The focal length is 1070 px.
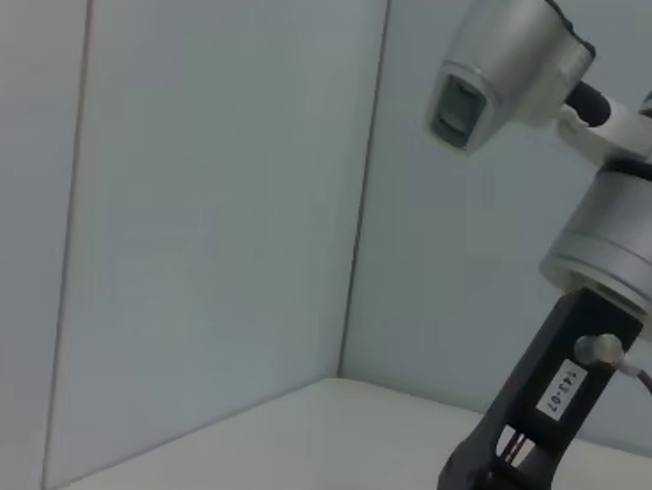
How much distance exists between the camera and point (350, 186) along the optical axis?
0.94 meters

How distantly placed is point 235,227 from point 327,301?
0.643 ft

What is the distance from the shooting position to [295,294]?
880 mm

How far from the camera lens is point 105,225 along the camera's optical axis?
0.62 meters

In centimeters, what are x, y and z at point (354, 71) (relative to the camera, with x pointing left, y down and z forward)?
(-2.4, -14.5, 90.2)

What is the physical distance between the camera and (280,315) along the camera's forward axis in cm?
86.0

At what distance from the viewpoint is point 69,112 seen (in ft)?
1.89

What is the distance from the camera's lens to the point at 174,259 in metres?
0.70

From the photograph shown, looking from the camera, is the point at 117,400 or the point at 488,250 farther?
the point at 488,250

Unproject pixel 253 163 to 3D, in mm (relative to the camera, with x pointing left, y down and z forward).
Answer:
(52, -59, 774)

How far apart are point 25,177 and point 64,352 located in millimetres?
113

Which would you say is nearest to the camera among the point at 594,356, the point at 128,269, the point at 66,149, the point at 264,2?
the point at 594,356

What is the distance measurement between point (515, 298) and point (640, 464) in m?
0.16

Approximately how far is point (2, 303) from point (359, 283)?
463 mm

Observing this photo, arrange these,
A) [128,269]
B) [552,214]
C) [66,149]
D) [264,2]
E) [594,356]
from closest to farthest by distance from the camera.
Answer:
1. [594,356]
2. [66,149]
3. [128,269]
4. [264,2]
5. [552,214]

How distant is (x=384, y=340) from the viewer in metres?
0.97

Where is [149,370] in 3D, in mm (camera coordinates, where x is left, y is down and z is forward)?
(115, 82, 699)

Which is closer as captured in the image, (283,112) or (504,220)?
(283,112)

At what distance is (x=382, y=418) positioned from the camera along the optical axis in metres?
0.87

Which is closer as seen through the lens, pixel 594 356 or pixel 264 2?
pixel 594 356

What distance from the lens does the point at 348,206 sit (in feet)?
3.10

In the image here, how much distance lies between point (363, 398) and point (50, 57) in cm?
45.9

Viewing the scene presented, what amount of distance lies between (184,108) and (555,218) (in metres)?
0.36
